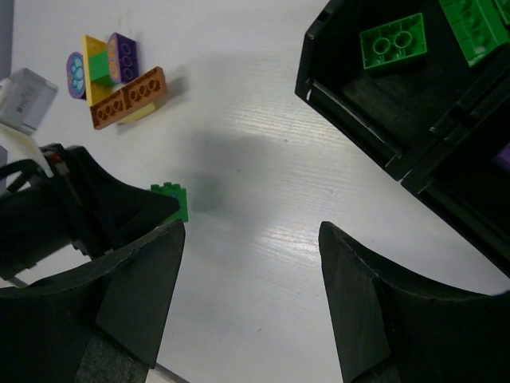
Q1. With x increasing to the right across the image, is the x-coordinate of the green brick at (x=98, y=63) greater than that of the green lego at (x=394, y=44)?
A1. no

Q2. Swiping on a touchscreen showing this image from the green brick at (x=98, y=63) straight over to the green lego at (x=394, y=44), would the swipe go left or right?
A2. right

Q3. In a depth map where nearer surfaces are rendered brighter, which of the green brick at (x=98, y=63) or the green lego at (x=394, y=44) would appear darker?
A3. the green brick

Q4. Of the statements the green brick at (x=98, y=63) is nearer or the green lego at (x=394, y=44) is nearer, regarding closeness to the lens, which one is an error?
A4. the green brick is nearer

